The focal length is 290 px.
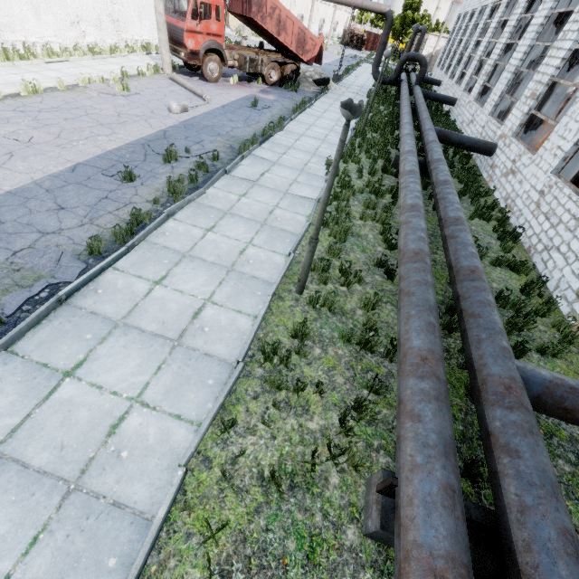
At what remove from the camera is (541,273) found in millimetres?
8062

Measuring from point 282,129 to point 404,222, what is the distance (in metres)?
9.43

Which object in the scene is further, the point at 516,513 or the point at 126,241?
the point at 126,241

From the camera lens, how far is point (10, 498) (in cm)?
297

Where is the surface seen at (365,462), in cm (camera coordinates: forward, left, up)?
(352, -92, -211)

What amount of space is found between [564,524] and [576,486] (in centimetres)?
239

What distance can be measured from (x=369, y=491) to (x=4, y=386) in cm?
470

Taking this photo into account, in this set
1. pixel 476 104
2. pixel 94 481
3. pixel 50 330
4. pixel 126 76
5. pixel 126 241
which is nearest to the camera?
pixel 94 481

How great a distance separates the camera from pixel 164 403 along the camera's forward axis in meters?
3.89

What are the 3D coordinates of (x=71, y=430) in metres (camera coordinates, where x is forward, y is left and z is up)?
(3.49, 2.63, -1.69)

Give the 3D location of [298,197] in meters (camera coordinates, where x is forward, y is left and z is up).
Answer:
(8.80, -0.26, 2.79)

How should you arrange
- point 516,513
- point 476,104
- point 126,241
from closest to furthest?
point 516,513
point 126,241
point 476,104

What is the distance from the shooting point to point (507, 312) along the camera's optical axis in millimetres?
6621

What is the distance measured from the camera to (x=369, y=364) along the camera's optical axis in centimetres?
494

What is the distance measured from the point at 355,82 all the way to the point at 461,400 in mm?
31434

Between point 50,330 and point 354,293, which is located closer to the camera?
point 50,330

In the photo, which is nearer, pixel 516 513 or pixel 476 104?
pixel 516 513

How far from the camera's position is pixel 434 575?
2154mm

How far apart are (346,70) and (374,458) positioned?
3801 cm

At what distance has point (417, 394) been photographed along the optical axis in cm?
326

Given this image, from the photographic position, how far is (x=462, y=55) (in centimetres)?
2770

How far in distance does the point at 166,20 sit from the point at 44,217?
53.3 feet

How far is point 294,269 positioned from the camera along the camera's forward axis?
637 cm
